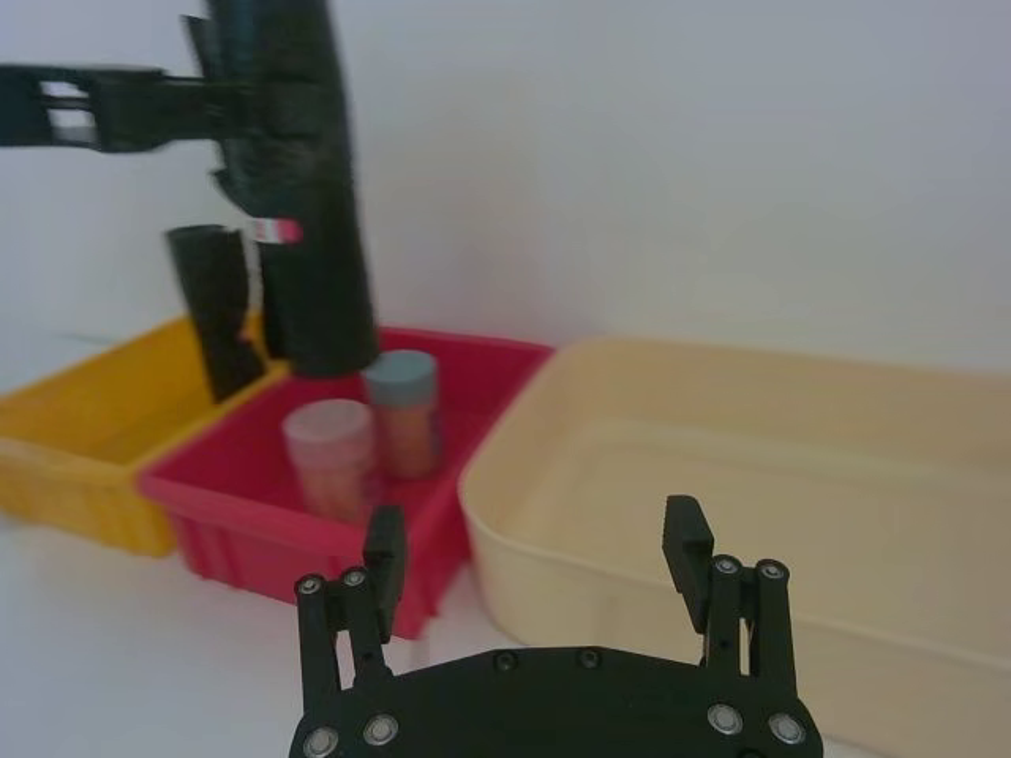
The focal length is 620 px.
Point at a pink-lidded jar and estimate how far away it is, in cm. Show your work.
Location: (332, 433)
Edges: (297, 469), (375, 457)
Apparent size = sqrt((375 - 297)^2 + (469 - 457)^2) = 79 px
Actual size ≈ 4.7 cm
Distance = focal length * actual size / apparent size = 620 * 4.7 / 79 = 36.9 cm
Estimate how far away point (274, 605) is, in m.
0.358
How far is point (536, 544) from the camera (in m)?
0.399
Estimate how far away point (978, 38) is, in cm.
33.4
